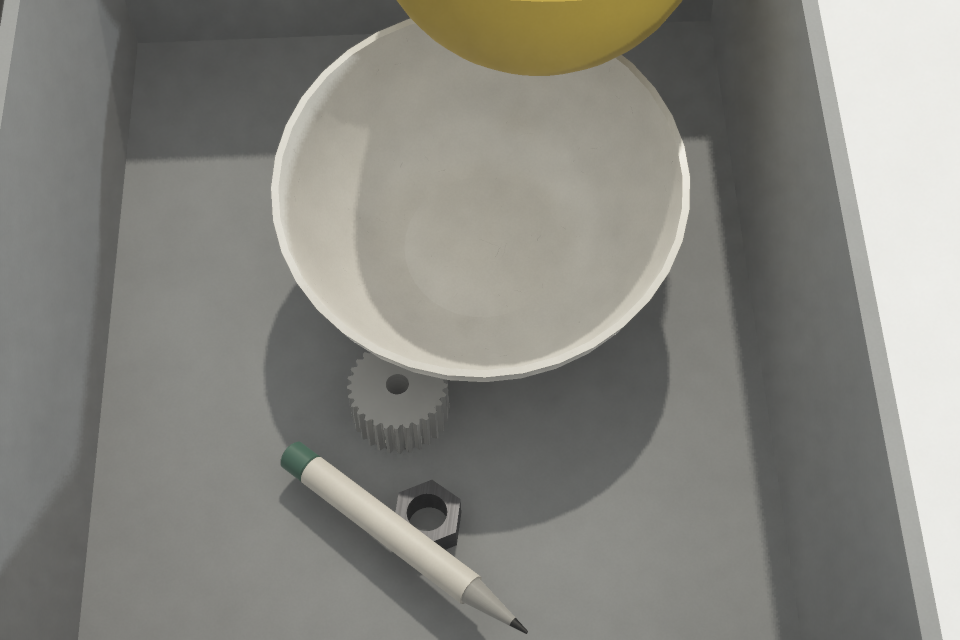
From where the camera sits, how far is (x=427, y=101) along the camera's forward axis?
27.75 inches

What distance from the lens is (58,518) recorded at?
608 millimetres

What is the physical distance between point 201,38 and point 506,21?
26.0cm

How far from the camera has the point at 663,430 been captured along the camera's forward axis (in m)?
0.673

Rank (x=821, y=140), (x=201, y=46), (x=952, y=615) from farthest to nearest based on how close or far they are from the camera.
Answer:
1. (x=201, y=46)
2. (x=952, y=615)
3. (x=821, y=140)

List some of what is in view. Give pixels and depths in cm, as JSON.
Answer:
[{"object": "gear", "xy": [396, 404], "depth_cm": 65.6}, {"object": "nut", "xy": [435, 500], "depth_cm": 64.9}]

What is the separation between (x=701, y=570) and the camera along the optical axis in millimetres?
640

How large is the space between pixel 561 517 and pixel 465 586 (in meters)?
0.063

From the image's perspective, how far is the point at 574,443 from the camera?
0.671 metres

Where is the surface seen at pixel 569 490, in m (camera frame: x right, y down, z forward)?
(0.038, 0.071, 0.660)

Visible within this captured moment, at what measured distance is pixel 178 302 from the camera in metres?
0.711

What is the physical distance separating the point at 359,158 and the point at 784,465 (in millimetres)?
227

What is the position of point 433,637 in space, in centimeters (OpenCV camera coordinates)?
(-1.9, 12.7, 62.7)

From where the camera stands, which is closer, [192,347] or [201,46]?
[192,347]

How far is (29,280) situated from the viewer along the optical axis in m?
0.581

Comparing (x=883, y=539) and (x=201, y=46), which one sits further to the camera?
(x=201, y=46)

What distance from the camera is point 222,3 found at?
76.9 cm

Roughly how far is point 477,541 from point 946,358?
224 mm
